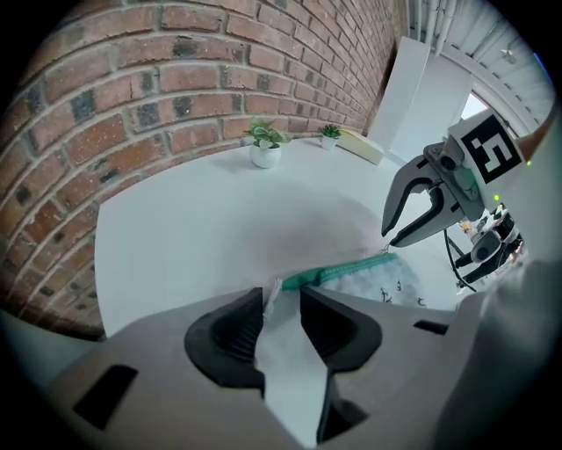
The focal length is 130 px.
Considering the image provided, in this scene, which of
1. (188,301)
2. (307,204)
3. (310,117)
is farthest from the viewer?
(310,117)

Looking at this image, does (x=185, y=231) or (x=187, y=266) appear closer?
(x=187, y=266)

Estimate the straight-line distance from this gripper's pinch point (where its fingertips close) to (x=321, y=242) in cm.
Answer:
7.3

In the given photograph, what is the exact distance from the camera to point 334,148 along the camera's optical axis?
47.0 centimetres

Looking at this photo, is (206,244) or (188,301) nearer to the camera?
(188,301)

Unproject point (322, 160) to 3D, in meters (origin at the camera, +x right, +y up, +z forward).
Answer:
(0.116, 0.181, 0.347)

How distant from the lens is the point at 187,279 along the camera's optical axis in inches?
4.16

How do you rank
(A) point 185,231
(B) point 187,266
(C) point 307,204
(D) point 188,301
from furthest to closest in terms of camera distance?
(C) point 307,204, (A) point 185,231, (B) point 187,266, (D) point 188,301

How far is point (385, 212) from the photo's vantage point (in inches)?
5.89

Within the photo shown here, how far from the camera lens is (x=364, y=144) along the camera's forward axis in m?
0.446

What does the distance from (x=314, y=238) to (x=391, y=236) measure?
0.151 m

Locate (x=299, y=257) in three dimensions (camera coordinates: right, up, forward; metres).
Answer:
(0.020, -0.037, 0.142)

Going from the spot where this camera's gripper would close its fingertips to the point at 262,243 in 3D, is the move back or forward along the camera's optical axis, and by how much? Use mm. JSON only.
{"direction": "forward", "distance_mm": 37}

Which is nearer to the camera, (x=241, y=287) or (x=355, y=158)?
(x=241, y=287)

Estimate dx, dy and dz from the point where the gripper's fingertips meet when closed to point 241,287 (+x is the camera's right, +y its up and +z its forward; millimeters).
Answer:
(-45, -5, 2)

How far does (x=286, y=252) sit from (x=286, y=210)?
6.7cm

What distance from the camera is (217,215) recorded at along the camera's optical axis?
0.161m

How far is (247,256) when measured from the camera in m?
0.133

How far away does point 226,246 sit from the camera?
5.36 inches

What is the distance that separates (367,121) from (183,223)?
166.6 cm

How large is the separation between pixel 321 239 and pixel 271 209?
3.09 inches

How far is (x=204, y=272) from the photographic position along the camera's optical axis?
0.373 feet

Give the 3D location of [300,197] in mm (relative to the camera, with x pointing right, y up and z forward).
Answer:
(31, 44, 214)

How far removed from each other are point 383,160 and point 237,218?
2.717ft

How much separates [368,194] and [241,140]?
34.3 centimetres

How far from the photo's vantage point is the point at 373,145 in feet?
1.539

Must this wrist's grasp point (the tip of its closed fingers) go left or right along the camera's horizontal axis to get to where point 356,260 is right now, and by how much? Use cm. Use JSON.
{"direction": "right", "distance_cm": 8.5}
